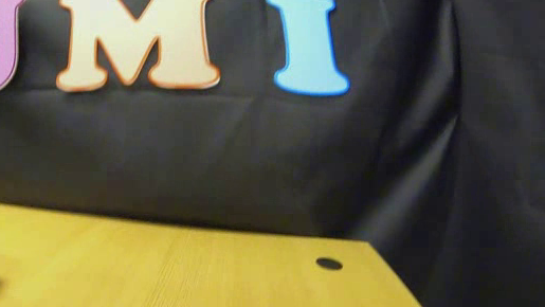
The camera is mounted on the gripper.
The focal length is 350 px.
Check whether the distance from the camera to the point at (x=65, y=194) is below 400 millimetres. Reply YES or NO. NO
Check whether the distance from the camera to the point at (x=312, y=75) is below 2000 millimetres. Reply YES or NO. YES
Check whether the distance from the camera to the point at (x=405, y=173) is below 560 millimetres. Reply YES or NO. NO
